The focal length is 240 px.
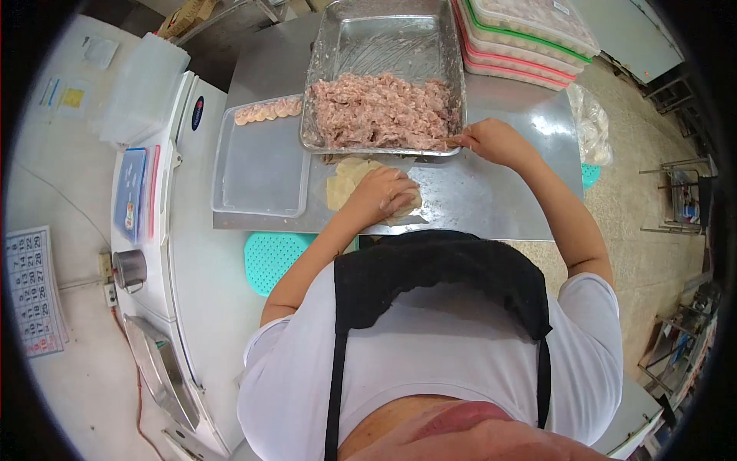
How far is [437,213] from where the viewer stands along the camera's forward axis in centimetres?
47.9

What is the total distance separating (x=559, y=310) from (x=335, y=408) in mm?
227

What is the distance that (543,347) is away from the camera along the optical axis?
0.144 m

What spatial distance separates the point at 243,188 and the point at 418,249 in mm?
516

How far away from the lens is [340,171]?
0.508 meters

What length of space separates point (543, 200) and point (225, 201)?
28.76 inches

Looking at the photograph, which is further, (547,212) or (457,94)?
(457,94)

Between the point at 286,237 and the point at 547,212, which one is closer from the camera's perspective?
the point at 547,212

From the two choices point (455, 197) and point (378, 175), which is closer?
point (378, 175)

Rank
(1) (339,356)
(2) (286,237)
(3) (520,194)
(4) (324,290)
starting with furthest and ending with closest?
1. (2) (286,237)
2. (3) (520,194)
3. (4) (324,290)
4. (1) (339,356)

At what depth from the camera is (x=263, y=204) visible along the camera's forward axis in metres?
0.565

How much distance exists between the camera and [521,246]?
47.78 inches

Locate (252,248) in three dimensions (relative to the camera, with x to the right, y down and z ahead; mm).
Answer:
(-450, 61, 847)

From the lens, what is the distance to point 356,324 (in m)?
0.205

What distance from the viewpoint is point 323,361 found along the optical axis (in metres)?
0.181

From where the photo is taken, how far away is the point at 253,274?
86.0 centimetres

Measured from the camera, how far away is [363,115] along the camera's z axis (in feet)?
1.360

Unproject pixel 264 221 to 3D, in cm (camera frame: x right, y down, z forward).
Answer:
(-26.3, -3.1, 56.1)

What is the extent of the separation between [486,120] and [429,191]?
0.202m

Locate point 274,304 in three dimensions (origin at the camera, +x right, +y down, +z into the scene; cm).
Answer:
(-15.3, 11.7, 35.4)

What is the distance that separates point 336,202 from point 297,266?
0.612 ft

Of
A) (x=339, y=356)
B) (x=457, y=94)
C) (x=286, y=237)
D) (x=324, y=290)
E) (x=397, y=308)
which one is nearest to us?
(x=339, y=356)

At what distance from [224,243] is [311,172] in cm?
60.1
